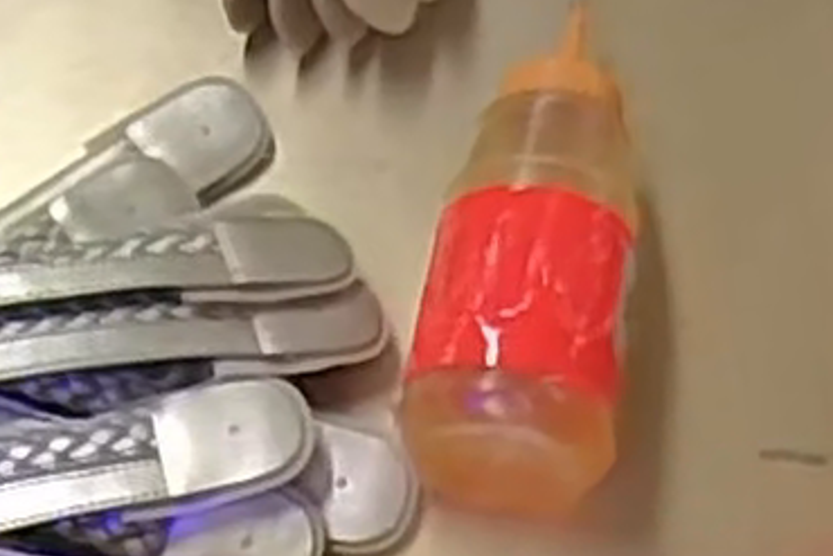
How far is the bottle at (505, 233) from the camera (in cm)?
41.7
